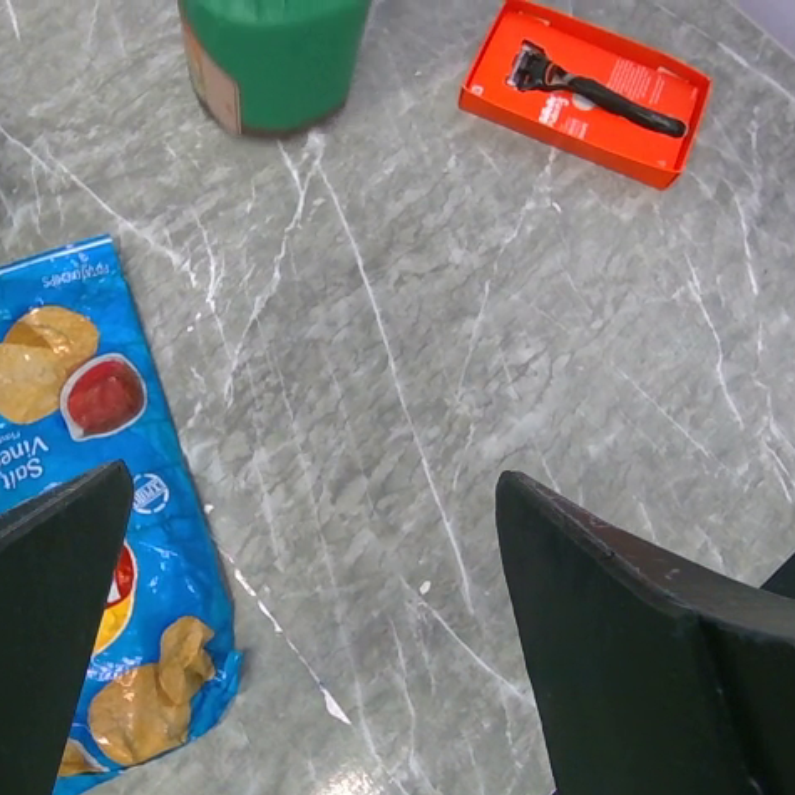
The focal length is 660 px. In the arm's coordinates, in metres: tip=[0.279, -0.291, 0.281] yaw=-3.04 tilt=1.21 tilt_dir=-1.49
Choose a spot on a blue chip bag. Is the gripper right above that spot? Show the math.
Blue chip bag: at (12, 377)
Spot straight below the gripper: (299, 576)
Error right in the image ≈ -0.182 m
Error up in the image ≈ 0.114 m
Image right, in the arm's axes = (cos(yaw), sin(yaw)) = (cos(-3.04), sin(-3.04)) = (-0.995, -0.101)
Image up, in the arm's axes = (-sin(yaw), cos(yaw)) = (0.101, -0.995)
Move = error right * image right + error up * image up = -0.182 * (-0.995, -0.101) + 0.114 * (0.101, -0.995) = (0.193, -0.095) m
Target = tip + move = (0.279, -0.291) + (0.193, -0.095) = (0.472, -0.386) m
Distance to move = sqrt(0.193^2 + (-0.095)^2) = 0.215 m
Lined up (within 0.02 m)? 0.215 >= 0.02, so no
